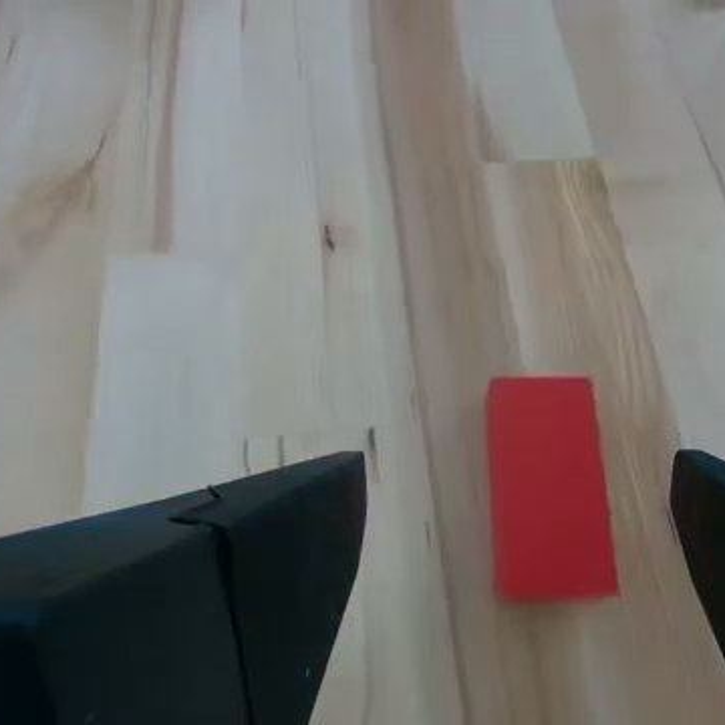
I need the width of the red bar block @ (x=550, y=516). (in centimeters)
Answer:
approx. 3.1 centimeters
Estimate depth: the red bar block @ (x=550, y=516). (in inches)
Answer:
approx. 6.8 inches
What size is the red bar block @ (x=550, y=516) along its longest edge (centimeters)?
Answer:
approx. 6.0 centimeters
